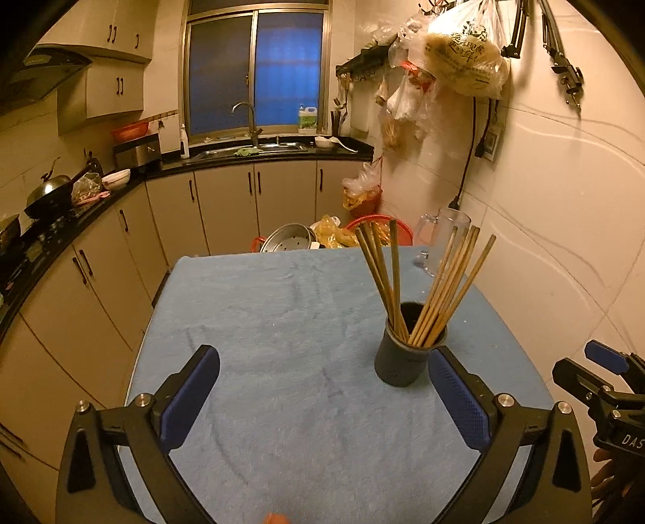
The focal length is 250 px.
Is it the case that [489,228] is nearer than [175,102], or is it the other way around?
[489,228]

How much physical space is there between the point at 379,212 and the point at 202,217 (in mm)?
1083

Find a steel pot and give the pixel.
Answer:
(288, 238)

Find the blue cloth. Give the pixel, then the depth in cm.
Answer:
(282, 323), 40.6 cm

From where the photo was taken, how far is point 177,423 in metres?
0.06

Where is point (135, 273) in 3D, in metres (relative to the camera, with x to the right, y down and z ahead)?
(-1.056, -0.021, 1.103)

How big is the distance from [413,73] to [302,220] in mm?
1110

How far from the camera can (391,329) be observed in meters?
0.28

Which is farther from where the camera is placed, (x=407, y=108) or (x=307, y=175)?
(x=307, y=175)

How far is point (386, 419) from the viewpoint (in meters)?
0.28

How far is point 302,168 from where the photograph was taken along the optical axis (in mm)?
1330

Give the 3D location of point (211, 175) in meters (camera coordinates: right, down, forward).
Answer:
(-0.647, -0.587, 1.247)

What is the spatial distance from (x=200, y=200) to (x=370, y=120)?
113.9 centimetres

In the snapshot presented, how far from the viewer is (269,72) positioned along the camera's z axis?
1390 mm

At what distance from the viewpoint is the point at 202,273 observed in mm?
496

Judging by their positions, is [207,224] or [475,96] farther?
[207,224]

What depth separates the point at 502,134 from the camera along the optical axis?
43.8cm

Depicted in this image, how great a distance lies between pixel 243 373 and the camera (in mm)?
323

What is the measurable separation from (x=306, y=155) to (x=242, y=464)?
1.41 meters

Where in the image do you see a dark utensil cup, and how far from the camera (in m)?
[399, 357], 0.280 m
